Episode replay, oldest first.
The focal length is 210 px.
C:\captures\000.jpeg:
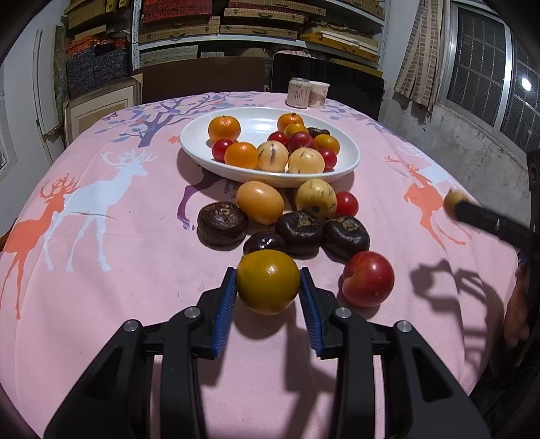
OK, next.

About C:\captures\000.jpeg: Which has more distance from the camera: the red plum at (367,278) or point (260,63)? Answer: point (260,63)
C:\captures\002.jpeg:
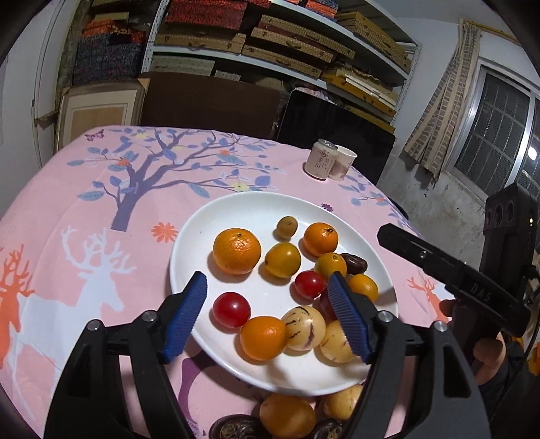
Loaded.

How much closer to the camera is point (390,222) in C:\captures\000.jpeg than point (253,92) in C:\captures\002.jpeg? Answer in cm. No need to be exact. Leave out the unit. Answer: 88
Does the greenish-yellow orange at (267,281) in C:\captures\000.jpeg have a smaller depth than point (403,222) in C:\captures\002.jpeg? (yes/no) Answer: Yes.
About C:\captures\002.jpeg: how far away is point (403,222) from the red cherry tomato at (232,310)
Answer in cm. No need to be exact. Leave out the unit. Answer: 50
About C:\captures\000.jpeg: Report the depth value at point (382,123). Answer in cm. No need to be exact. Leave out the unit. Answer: 153
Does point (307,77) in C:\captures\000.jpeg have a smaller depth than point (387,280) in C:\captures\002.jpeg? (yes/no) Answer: No.
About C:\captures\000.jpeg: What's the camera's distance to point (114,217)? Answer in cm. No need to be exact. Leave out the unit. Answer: 17
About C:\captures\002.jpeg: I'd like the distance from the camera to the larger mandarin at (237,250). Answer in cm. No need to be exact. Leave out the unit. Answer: 19
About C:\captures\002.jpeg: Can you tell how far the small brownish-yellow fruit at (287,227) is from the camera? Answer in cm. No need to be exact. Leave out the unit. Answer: 26
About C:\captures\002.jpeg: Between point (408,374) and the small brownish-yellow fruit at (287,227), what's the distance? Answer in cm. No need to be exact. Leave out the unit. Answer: 25
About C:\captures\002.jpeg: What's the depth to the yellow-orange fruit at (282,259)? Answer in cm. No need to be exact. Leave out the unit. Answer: 20
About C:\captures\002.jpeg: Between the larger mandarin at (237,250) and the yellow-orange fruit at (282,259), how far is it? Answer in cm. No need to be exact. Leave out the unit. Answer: 5
